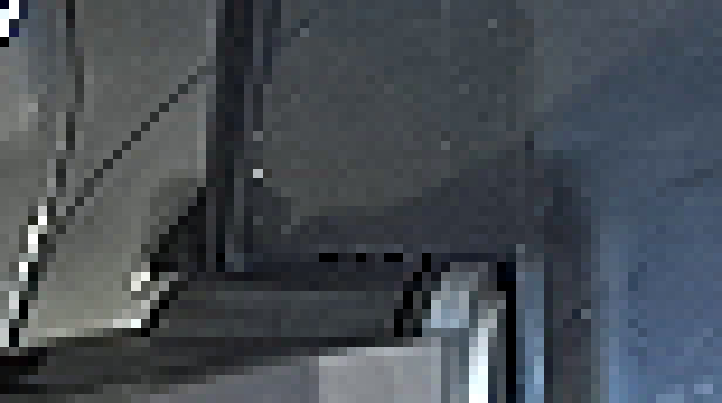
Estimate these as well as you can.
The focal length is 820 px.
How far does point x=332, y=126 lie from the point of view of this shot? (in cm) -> 49 cm.
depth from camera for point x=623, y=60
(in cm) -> 40 cm.
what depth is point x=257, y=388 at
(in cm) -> 23 cm.
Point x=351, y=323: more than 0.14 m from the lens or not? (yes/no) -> Yes.
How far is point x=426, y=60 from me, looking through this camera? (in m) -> 0.48 m.
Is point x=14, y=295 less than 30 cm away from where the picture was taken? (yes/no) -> No.
